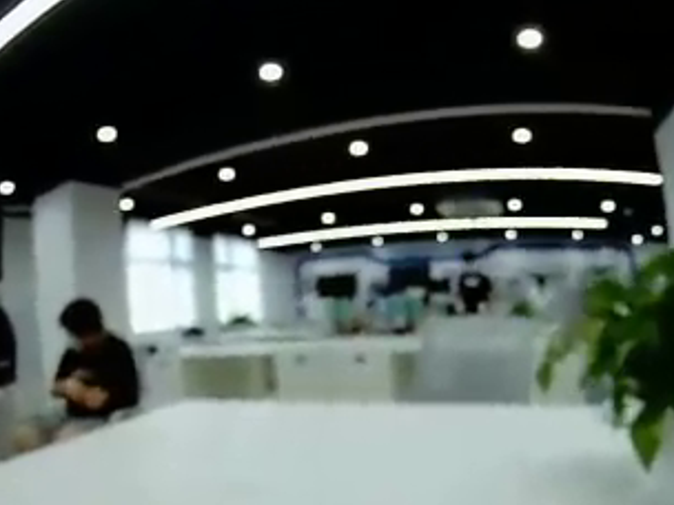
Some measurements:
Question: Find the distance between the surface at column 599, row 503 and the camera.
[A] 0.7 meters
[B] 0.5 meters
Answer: B

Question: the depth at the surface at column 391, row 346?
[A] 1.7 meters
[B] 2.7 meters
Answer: B

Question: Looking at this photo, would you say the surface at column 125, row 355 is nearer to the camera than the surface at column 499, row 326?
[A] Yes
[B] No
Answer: B

